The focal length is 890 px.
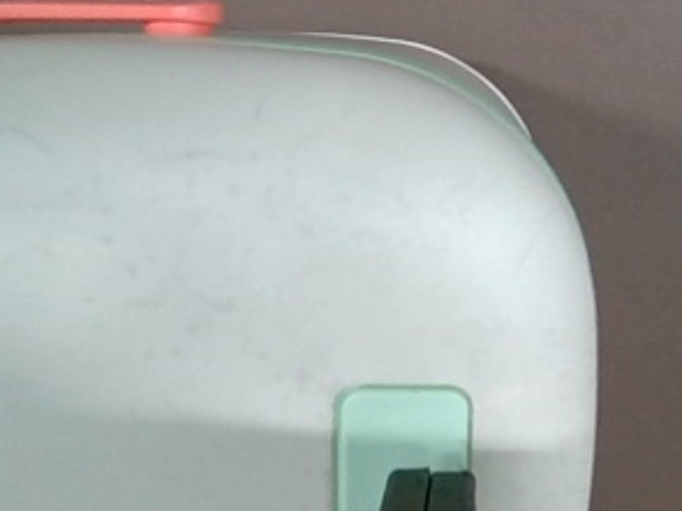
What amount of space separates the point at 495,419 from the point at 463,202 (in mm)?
42

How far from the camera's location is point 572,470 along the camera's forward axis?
174 mm

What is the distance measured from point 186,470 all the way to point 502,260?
0.071 m

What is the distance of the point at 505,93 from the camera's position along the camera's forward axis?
324 mm

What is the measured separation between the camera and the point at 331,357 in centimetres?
16.7

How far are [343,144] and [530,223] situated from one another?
0.038m

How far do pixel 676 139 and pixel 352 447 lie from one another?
208 mm

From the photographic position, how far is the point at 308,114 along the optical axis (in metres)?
0.165

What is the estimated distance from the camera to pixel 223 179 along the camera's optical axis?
164mm

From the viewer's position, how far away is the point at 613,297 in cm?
33.8

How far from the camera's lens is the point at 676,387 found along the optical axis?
343mm

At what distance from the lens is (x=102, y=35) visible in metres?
0.186

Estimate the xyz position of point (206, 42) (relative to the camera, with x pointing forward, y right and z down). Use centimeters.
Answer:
(18.4, -2.6, -4.3)

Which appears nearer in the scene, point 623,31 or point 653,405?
point 623,31

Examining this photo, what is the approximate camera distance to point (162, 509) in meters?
0.179

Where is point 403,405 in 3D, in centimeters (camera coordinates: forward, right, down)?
(16.7, 1.2, 2.8)

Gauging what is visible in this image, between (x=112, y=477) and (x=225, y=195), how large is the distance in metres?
0.058

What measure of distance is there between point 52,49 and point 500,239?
9.3 centimetres

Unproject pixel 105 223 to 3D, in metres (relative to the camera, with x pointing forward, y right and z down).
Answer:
(0.167, -0.041, -0.006)
